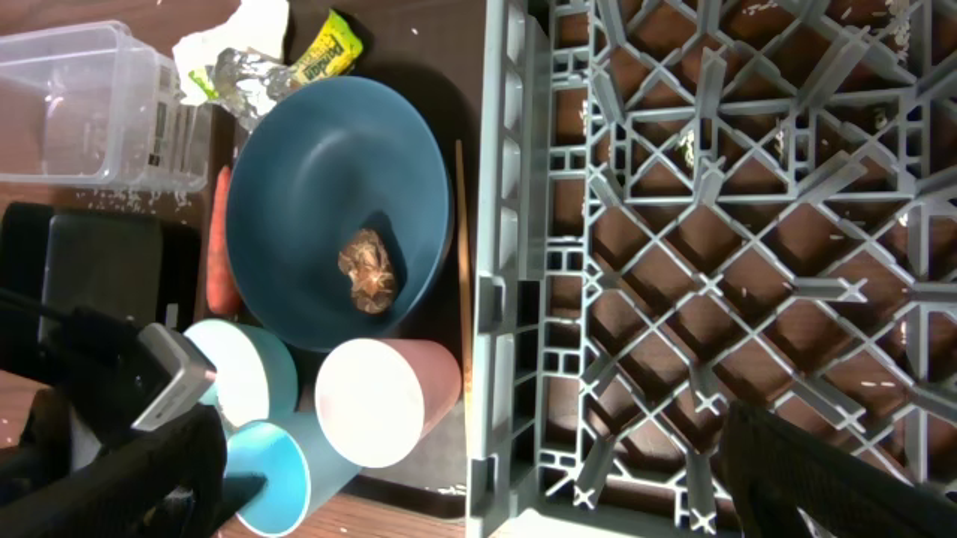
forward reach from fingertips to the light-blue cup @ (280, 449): 18.9 centimeters
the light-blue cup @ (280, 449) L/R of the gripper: Left
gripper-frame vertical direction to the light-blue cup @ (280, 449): Down
